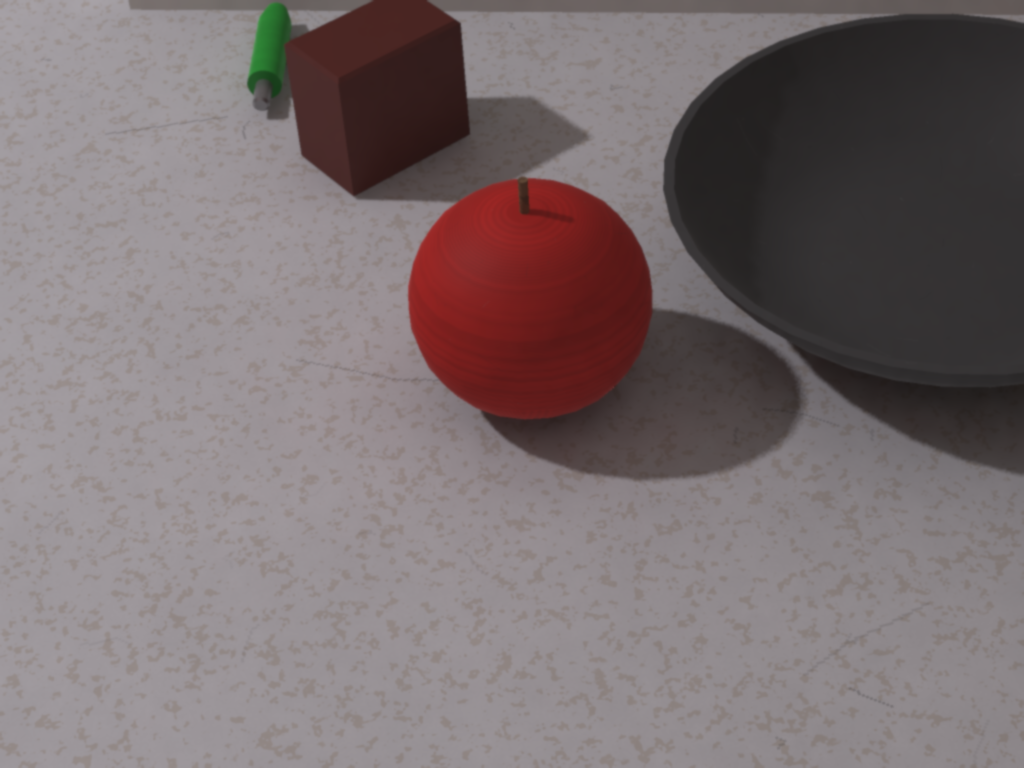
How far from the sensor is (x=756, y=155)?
0.593m

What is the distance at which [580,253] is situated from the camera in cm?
50.5

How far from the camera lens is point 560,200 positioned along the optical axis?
20.29 inches

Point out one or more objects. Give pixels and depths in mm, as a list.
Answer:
- plug (269, 55): 649 mm

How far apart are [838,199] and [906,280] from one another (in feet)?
0.129

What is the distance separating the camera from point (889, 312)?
1.829ft

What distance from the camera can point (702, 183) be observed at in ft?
1.881

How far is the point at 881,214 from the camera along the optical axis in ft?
1.927

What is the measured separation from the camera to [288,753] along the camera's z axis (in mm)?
468

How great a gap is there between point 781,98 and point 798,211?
0.036 m

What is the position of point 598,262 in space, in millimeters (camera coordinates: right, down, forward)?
(21, -30, 506)

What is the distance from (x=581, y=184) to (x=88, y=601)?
20.0cm

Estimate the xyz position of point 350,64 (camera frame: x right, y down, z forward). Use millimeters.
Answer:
(-46, -92, 587)

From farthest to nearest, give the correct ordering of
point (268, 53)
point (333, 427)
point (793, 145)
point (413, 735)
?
1. point (268, 53)
2. point (793, 145)
3. point (333, 427)
4. point (413, 735)

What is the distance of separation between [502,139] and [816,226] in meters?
0.105

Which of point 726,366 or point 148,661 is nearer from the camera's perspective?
point 148,661

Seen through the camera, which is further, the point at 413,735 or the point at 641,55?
the point at 641,55

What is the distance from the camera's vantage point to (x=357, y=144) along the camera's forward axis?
1.970ft
